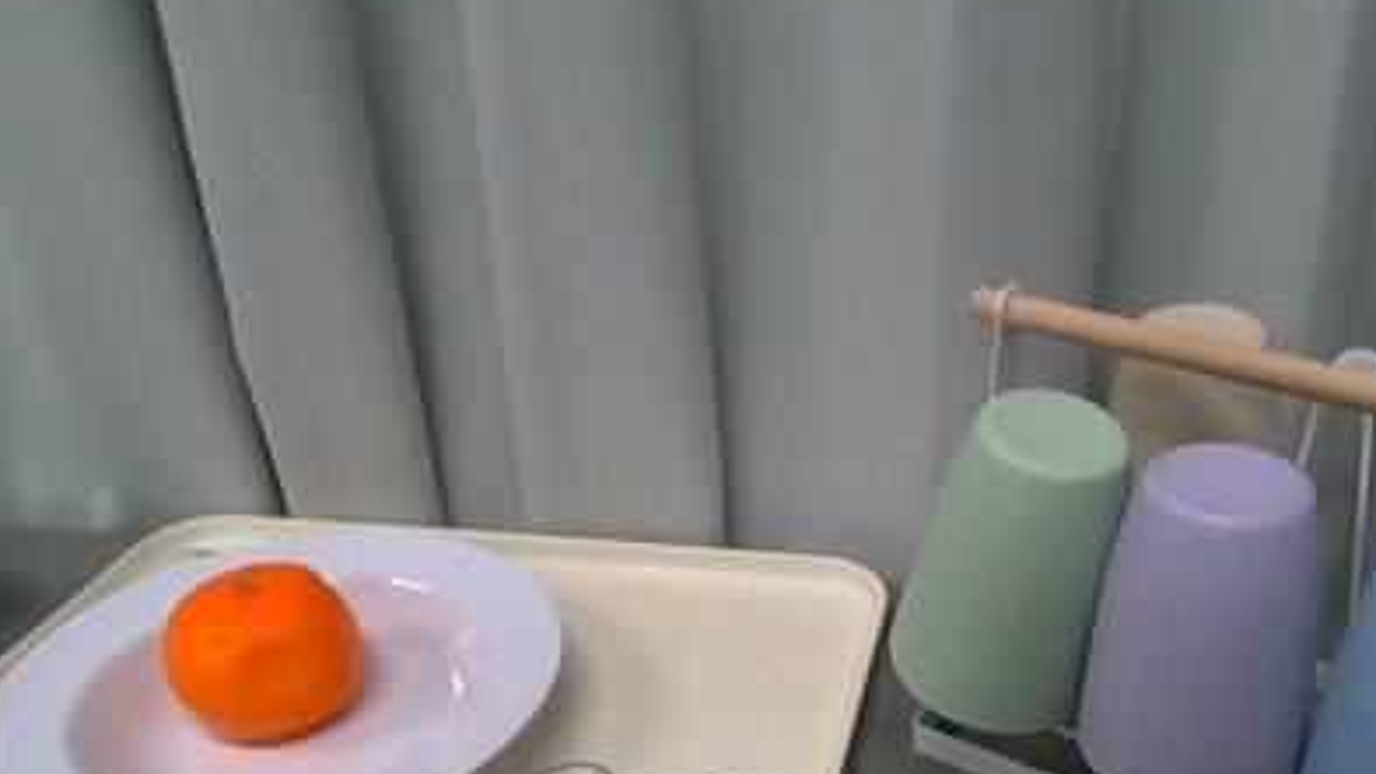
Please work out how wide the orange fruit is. 2.8 inches
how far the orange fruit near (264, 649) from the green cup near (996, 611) 11.6 inches
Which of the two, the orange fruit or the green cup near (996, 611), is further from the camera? the orange fruit
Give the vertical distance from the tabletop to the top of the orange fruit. 2.7 inches
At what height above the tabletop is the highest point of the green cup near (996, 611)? 6.4 inches
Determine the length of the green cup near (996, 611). 4.8 inches
